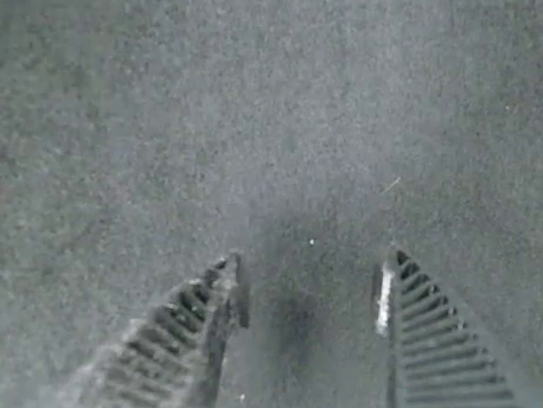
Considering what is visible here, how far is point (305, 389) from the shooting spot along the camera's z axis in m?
0.147

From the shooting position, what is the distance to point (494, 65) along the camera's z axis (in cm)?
15.2

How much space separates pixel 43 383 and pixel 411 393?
0.309ft

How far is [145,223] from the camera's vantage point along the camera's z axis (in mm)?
141

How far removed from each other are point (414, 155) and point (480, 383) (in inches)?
2.91

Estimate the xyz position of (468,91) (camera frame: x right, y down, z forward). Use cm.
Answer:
(5.6, -3.2, 15.2)

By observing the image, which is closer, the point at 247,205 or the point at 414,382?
the point at 414,382

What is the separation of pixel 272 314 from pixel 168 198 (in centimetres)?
4.2

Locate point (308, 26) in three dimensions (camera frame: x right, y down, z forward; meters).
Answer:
(0.010, -0.048, 0.147)

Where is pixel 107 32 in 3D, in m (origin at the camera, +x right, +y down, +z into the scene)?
(-0.042, -0.044, 0.140)

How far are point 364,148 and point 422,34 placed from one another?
0.036 meters

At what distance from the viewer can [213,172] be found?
0.472 ft

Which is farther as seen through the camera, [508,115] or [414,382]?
[508,115]

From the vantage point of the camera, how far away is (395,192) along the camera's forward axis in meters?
0.151

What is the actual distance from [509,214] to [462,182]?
17 mm

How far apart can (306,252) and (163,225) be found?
3.9 cm

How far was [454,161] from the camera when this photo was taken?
151mm

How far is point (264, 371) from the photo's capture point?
0.479ft

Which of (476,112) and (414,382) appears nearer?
(414,382)

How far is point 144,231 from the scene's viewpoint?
0.464 feet

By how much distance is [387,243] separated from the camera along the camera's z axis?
150 millimetres
